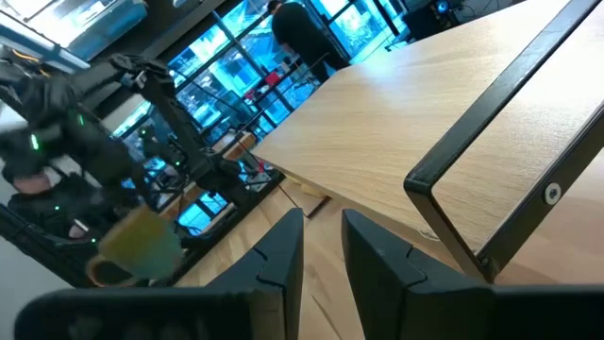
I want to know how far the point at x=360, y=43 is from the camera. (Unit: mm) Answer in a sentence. Relative to the camera, the point at x=360, y=43 sits at a depth of 4701 millimeters.
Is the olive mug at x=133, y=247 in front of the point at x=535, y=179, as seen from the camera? no
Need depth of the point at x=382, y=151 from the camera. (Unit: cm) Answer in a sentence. The point at x=382, y=151 appears at a camera distance of 19.0 centimeters.
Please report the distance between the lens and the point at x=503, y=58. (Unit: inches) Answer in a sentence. The distance from the camera to the point at x=503, y=58 is 7.0 inches.
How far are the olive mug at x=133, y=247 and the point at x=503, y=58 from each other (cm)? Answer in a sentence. The distance separating the olive mug at x=133, y=247 and the point at x=503, y=58 is roughly 52.5 centimeters.
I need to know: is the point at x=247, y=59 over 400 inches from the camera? no
